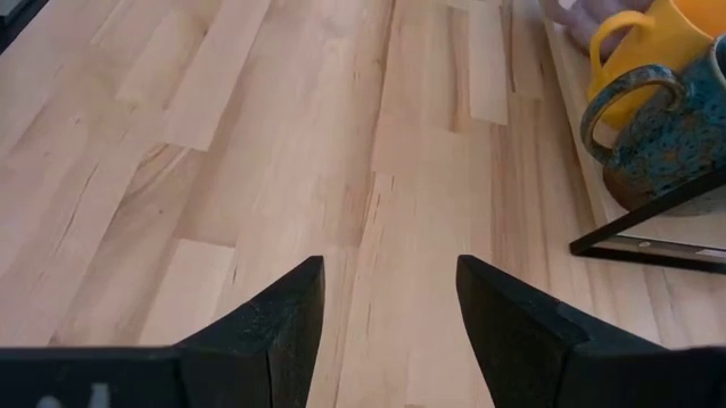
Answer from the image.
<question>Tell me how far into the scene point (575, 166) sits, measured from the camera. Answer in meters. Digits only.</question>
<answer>0.374</answer>
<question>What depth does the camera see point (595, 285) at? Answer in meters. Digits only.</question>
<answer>0.315</answer>
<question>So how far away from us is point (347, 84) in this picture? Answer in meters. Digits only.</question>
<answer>0.369</answer>
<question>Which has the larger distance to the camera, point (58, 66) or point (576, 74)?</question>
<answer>point (576, 74)</answer>
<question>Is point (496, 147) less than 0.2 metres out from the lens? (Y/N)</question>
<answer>N</answer>
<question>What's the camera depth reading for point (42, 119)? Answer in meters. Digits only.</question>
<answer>0.293</answer>
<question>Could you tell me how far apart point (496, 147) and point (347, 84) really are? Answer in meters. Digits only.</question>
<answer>0.161</answer>
